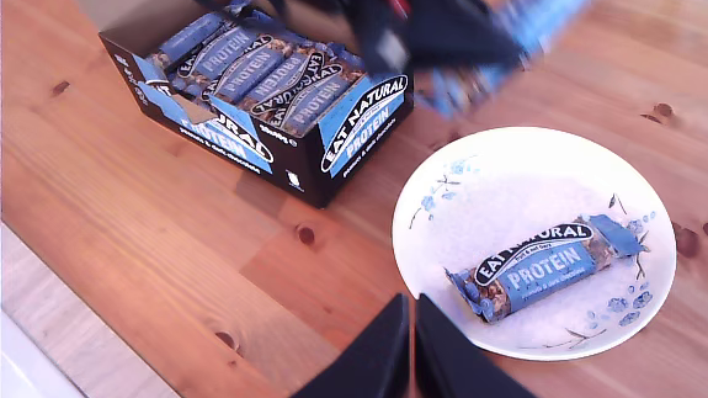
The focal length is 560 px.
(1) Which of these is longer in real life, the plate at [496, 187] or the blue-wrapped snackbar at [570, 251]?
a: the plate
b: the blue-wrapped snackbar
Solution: a
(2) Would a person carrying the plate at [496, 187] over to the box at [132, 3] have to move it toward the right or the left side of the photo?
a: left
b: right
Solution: a
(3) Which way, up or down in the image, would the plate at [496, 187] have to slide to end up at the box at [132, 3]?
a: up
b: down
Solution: a
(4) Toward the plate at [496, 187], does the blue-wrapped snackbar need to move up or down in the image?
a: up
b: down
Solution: a
